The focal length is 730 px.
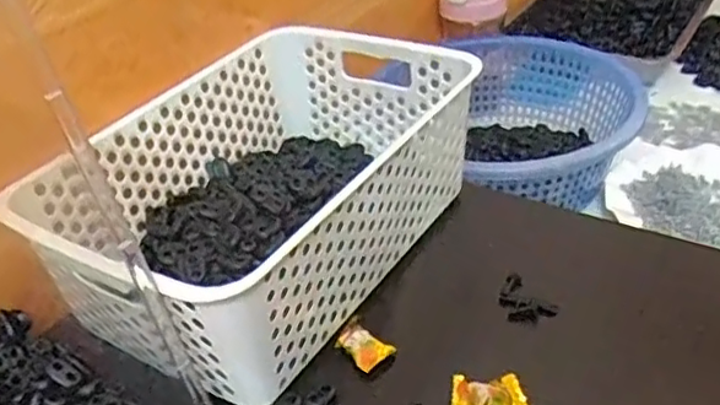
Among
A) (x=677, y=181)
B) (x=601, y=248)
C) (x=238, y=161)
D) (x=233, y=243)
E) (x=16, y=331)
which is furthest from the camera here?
(x=677, y=181)

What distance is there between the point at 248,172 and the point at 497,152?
30.1 centimetres

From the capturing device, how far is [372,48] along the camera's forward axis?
603mm

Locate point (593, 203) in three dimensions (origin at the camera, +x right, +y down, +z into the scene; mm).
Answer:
(225, 1, 709)

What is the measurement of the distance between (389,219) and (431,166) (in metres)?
0.066

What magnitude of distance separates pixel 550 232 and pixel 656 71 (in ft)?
1.451

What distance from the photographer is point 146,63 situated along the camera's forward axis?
0.550m

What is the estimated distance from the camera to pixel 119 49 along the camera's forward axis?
1.727 ft

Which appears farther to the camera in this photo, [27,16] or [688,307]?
[688,307]

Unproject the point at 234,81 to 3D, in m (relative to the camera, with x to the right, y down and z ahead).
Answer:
(-0.105, -0.101, 0.616)

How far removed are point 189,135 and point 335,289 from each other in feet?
0.661

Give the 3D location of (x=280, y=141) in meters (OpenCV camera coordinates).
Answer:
(-0.073, -0.055, 0.669)

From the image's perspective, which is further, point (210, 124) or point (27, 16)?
point (210, 124)

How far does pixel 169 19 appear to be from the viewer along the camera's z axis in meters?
0.562

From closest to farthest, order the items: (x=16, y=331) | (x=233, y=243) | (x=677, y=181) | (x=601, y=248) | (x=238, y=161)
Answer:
(x=16, y=331) → (x=233, y=243) → (x=601, y=248) → (x=238, y=161) → (x=677, y=181)

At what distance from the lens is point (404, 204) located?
1.677 feet

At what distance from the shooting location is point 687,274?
51.5 cm

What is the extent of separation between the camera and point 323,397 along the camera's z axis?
0.441 meters

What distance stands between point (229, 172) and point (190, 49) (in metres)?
0.103

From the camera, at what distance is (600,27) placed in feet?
3.163

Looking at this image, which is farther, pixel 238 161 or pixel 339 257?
pixel 238 161

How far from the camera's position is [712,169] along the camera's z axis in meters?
0.740

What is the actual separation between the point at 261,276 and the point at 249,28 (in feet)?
1.012
